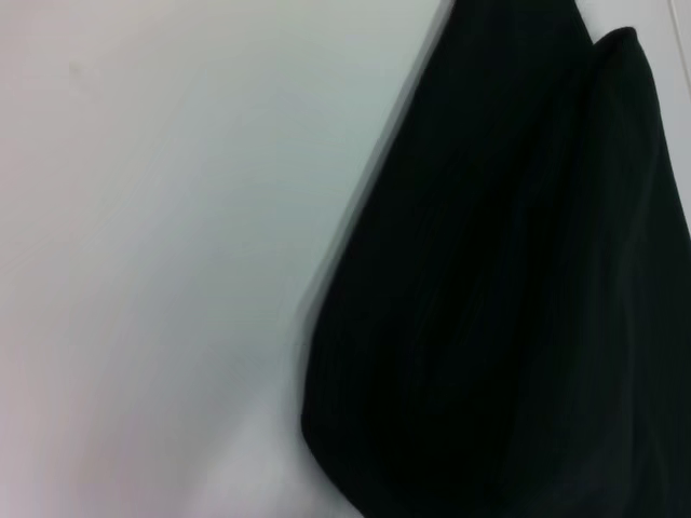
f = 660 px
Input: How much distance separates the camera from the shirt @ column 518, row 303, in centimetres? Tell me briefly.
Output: It's roughly 19.1 cm from the lens.
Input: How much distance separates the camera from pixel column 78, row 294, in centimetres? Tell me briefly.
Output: It's roughly 11.6 cm from the lens.
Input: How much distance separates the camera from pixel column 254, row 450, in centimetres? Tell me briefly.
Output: It's roughly 15.0 cm from the lens.
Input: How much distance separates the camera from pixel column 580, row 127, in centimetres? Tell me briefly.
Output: It's roughly 22.1 cm from the lens.
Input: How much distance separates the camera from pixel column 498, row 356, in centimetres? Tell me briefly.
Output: It's roughly 18.3 cm from the lens.
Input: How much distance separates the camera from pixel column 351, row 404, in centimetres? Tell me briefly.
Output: It's roughly 17.1 cm from the lens.
